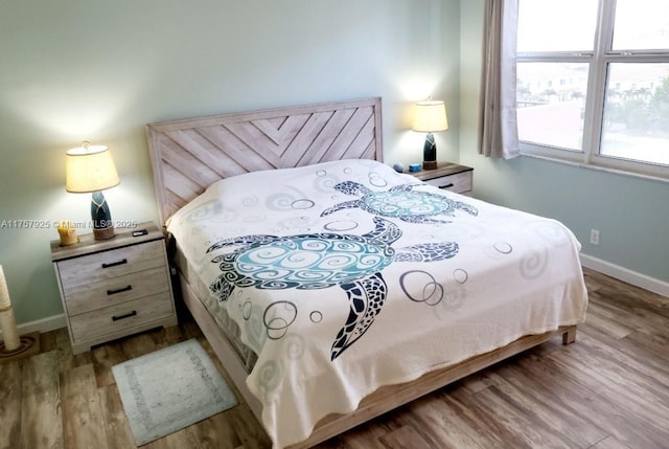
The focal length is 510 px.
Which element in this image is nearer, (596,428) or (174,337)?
(596,428)

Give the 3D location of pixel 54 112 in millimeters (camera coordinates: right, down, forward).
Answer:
(-1658, -663, 3041)

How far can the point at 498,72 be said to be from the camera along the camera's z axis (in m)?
3.85

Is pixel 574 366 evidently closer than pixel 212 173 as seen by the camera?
Yes

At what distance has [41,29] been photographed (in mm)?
2912

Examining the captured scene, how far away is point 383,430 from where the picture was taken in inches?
88.3

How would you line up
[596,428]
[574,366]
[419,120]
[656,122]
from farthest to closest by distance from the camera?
[419,120] → [656,122] → [574,366] → [596,428]

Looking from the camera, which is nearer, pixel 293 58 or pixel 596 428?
pixel 596 428

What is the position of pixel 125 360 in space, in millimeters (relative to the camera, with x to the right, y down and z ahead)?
(-1190, 776, 2928)

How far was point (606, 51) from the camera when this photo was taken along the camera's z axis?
3295 millimetres

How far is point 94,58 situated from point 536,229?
2.71 metres

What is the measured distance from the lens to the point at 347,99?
3.96 m

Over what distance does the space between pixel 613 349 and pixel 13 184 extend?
3.49m

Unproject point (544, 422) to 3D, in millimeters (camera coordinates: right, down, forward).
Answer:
(914, 861, 2236)

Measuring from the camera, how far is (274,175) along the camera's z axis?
11.5 feet

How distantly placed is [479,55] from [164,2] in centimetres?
247

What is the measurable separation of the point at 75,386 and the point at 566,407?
8.01ft

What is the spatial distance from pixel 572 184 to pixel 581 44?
0.95 meters

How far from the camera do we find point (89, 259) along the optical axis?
293cm

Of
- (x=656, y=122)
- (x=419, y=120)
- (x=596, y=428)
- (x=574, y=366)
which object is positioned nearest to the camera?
(x=596, y=428)

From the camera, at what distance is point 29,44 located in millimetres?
2902

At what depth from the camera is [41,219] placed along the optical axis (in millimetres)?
3121

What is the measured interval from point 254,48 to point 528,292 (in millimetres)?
2378
